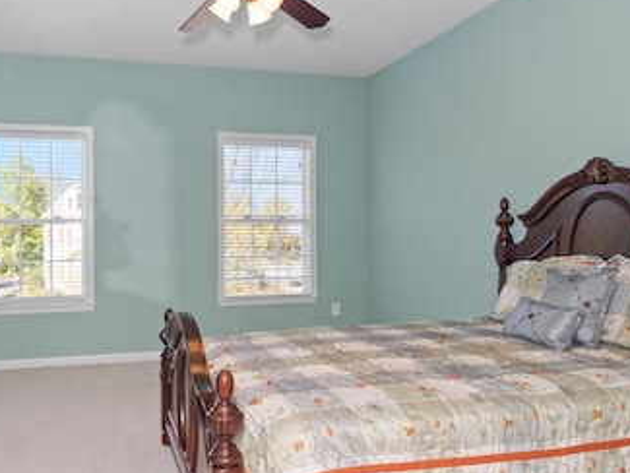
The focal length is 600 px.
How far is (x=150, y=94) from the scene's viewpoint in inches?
220

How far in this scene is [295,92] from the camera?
6160 mm

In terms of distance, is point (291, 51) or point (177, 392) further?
point (291, 51)

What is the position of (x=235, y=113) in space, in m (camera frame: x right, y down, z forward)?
(-0.81, -1.23, 5.92)

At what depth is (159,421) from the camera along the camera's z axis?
388cm

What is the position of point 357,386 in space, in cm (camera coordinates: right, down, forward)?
(15, 57, 232)

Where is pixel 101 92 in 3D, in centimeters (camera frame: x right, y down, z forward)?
(-201, -136, 543)

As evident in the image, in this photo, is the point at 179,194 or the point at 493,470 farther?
the point at 179,194

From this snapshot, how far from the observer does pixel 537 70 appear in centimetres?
416

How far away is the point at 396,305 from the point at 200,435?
3.77 meters

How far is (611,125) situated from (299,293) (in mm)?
3443

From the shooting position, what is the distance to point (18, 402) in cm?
421

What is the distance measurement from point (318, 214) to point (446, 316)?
1.84m

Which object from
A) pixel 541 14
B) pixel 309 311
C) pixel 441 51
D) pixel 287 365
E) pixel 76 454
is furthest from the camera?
pixel 309 311

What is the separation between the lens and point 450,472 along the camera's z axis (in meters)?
2.10

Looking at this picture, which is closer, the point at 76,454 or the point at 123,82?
the point at 76,454

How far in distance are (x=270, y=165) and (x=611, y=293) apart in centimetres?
371

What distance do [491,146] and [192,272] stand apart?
9.66ft

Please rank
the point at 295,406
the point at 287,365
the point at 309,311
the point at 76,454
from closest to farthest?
the point at 295,406 < the point at 287,365 < the point at 76,454 < the point at 309,311

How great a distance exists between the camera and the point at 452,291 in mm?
5016

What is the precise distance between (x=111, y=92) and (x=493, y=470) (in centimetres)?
469

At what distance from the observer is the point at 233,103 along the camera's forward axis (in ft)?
19.4

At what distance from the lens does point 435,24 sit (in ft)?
16.1
